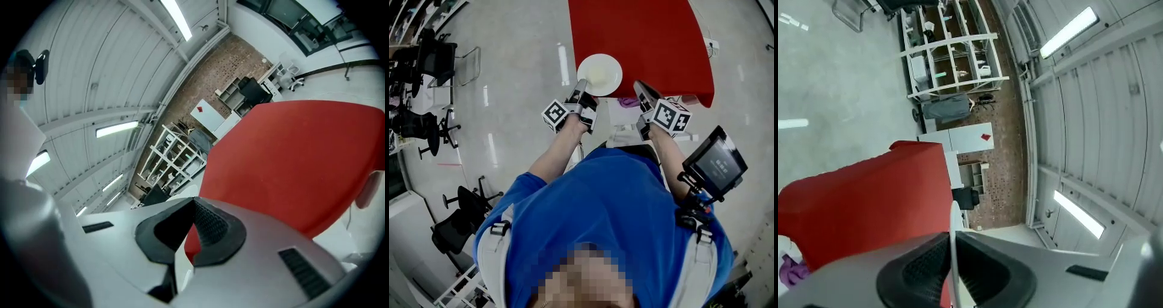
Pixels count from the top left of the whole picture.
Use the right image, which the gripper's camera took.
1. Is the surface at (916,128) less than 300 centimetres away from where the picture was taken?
yes
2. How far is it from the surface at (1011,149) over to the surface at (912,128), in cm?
They're about 198.3 centimetres apart.
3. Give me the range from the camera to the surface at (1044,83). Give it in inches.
Maybe 81.0 inches.
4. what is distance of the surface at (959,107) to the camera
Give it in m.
Roughly 2.068 metres.
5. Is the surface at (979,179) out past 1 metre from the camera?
yes
